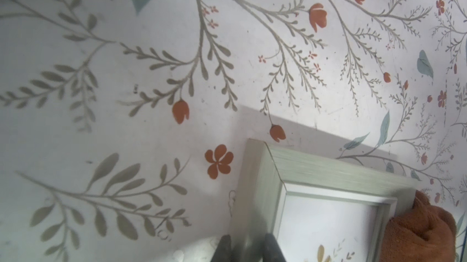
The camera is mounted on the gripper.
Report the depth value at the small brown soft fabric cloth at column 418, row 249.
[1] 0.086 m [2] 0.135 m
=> [2] 0.135 m
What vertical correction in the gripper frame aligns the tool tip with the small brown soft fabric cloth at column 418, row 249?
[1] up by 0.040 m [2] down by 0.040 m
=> [2] down by 0.040 m
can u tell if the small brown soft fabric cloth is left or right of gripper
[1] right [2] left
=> [1] right
